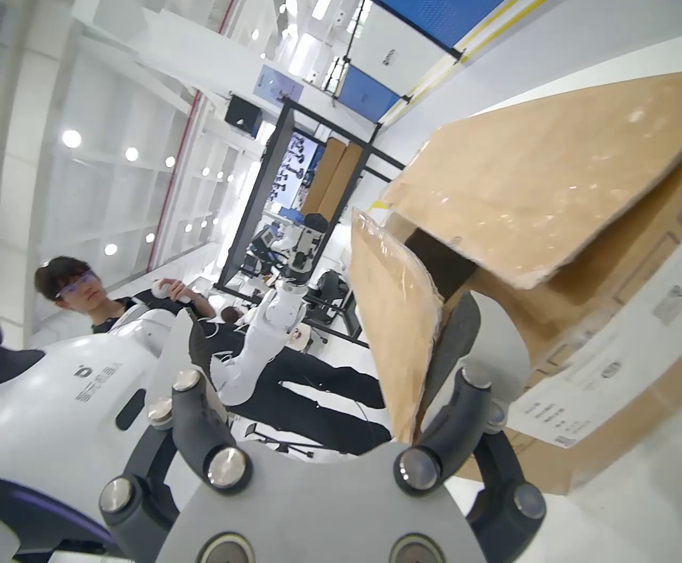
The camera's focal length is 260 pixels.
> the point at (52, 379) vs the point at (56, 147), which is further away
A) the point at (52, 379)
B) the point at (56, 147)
B
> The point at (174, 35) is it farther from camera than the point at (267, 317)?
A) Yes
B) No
A
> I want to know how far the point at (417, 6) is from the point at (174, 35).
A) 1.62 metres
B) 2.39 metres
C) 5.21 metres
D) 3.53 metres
D
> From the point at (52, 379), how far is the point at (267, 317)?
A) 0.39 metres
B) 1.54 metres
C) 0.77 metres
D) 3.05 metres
A
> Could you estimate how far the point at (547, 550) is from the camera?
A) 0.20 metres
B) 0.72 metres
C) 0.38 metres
A
